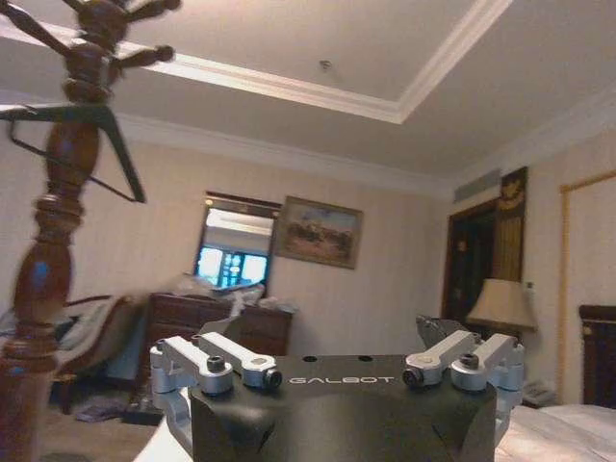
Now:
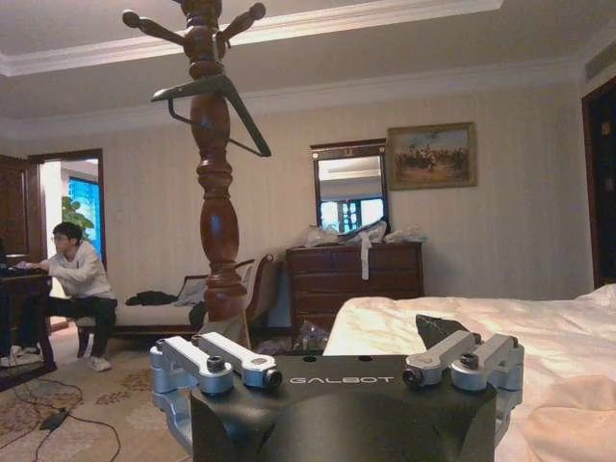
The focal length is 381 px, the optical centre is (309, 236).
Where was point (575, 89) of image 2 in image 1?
[445, 206]
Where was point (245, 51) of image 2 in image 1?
[162, 80]
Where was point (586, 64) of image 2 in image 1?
[456, 190]
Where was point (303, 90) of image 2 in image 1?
[213, 136]
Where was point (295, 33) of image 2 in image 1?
[217, 81]
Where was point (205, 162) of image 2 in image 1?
[51, 196]
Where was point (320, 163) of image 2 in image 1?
[212, 210]
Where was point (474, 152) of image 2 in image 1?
[358, 238]
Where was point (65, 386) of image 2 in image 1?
out of view
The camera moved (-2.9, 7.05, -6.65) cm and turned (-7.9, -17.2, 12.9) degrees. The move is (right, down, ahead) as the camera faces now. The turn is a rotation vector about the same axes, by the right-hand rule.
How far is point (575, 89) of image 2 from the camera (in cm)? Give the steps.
In image 1: (445, 206)
Lens distortion: small
Corrected for the turn = (445, 206) rotated by (7.9, 17.2, -12.9) degrees = (580, 91)
Parallax in x = 580 − 575 = 5 px, too small to triangulate
Estimated depth ≈ 349.8 cm
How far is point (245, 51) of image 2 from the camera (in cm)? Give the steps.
In image 1: (162, 80)
Lens distortion: small
Corrected for the turn = (162, 80) rotated by (7.9, 17.2, -12.9) degrees = (242, 55)
Parallax in y = 55 − 51 = 4 px, too small to triangulate
Estimated depth ≈ 306.0 cm
